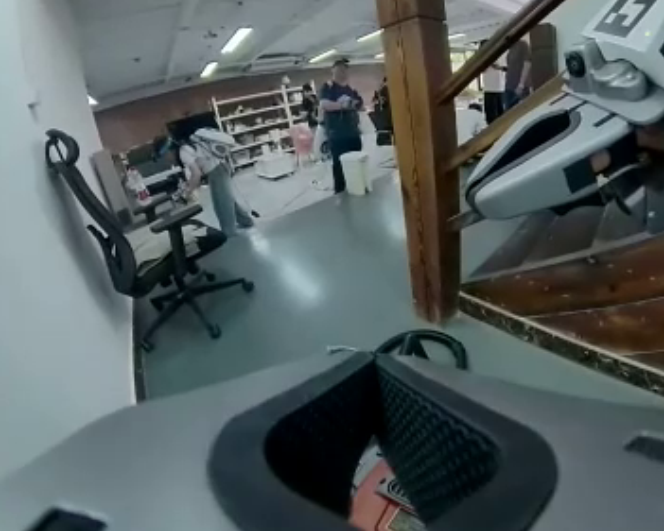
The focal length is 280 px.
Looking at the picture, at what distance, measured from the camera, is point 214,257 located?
2.278 metres

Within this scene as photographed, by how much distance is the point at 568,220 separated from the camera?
39.15 inches

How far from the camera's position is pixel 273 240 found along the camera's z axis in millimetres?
2336

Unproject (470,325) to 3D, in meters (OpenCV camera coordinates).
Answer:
(0.583, 0.275, 1.145)

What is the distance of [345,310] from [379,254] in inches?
21.18

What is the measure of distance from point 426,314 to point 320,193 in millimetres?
2883

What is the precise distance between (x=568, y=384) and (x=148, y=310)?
2185 mm

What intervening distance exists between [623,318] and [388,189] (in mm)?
2442

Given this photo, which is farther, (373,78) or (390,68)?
(373,78)

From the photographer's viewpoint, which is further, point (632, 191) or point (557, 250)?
point (557, 250)

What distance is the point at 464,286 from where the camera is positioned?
114.4 cm

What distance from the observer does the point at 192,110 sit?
5257mm

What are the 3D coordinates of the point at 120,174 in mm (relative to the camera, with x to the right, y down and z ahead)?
(-1752, -676, 2030)

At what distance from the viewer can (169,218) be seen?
1177 millimetres

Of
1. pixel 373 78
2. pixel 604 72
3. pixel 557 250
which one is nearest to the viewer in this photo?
pixel 604 72

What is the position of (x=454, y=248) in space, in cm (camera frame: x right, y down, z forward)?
(46.3, -5.7, 101.8)

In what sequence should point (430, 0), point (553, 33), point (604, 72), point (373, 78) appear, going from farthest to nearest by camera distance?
point (373, 78)
point (553, 33)
point (430, 0)
point (604, 72)

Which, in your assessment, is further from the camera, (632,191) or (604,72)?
(632,191)

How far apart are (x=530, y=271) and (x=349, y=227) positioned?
1.543m

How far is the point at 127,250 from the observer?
3.757ft

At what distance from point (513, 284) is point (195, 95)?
662.8cm

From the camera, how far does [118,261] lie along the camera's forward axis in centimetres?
119.4

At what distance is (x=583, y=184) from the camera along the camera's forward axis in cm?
11.7
